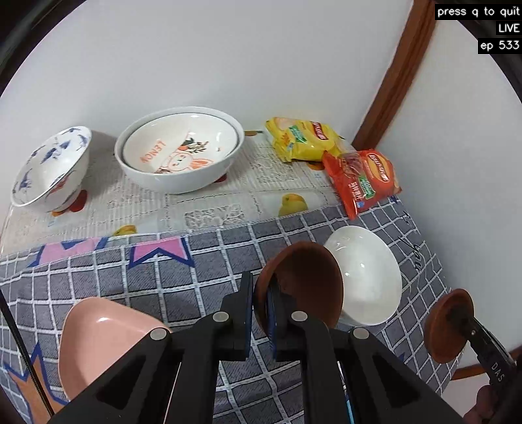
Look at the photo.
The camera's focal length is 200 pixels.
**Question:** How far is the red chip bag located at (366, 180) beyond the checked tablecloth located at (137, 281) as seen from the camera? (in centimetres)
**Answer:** about 11.8 centimetres

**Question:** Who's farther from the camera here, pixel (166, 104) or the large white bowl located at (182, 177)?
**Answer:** pixel (166, 104)

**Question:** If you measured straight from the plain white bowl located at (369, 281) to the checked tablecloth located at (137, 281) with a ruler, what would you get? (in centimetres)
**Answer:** about 28.9 centimetres

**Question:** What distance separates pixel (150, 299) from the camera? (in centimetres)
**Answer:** about 18.6 centimetres

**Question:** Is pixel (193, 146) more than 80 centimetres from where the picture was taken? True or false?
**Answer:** false

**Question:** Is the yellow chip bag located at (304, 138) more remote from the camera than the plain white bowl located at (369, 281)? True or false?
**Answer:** true

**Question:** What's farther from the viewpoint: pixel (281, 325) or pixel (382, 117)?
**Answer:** pixel (382, 117)

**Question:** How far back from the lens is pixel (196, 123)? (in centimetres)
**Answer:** about 32.0 centimetres

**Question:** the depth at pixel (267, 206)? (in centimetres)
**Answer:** about 29.0 centimetres

